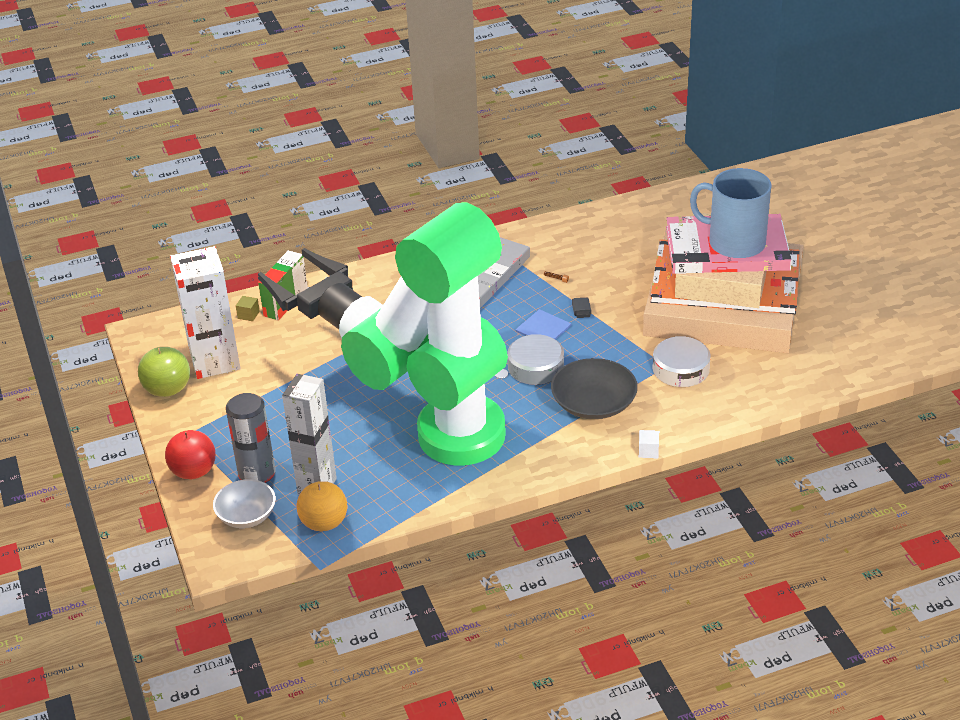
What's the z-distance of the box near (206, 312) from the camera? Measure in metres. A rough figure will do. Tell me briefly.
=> Maybe 2.4m.
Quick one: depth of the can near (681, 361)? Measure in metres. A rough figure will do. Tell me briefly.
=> 2.4m from the camera.
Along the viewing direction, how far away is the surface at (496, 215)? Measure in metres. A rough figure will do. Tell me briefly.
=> The camera is 4.2m from the surface at (496, 215).
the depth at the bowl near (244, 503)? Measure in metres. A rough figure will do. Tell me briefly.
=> Around 2.2m.
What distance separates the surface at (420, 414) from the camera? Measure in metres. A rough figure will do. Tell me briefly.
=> The camera is 2.3m from the surface at (420, 414).
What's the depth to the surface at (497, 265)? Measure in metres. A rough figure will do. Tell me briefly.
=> Depth: 2.6m.
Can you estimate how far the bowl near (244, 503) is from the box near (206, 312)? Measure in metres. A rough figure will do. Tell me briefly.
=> Approximately 0.3m.
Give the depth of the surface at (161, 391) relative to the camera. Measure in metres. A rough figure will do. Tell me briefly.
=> 2.4m or so.
